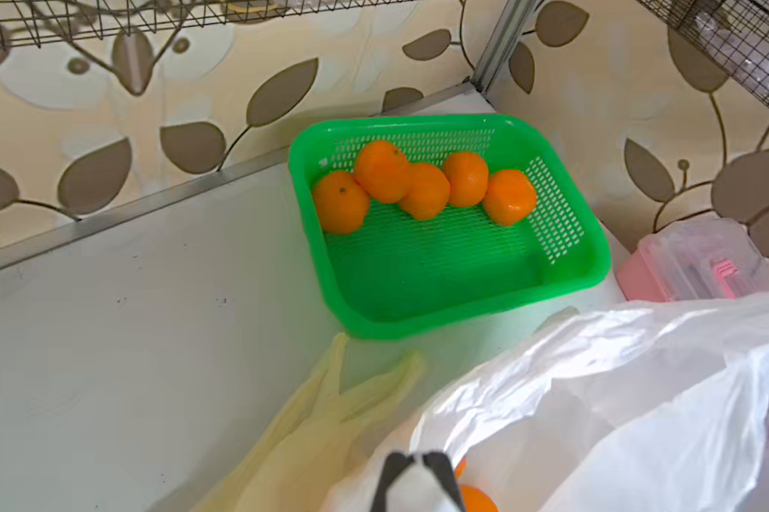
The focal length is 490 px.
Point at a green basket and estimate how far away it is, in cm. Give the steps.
Pixel: (408, 277)
Endpoints: (423, 116), (476, 315)
Size in the image = √((476 - 423)² + (315 - 116)²) = 206 px
Actual size ≈ 25.5 cm
Distance = focal length × actual size / size in the image = 490 × 25.5 / 206 = 60.7 cm
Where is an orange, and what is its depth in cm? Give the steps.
Pixel: (341, 198)
Endpoints: (332, 172), (352, 231)
Size in the image = √((352 - 332)² + (231 - 172)²) = 62 px
Actual size ≈ 7.2 cm
Distance = focal length × actual size / size in the image = 490 × 7.2 / 62 = 56.9 cm
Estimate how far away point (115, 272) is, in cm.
50.5
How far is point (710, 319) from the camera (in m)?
0.244
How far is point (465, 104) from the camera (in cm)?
85.5
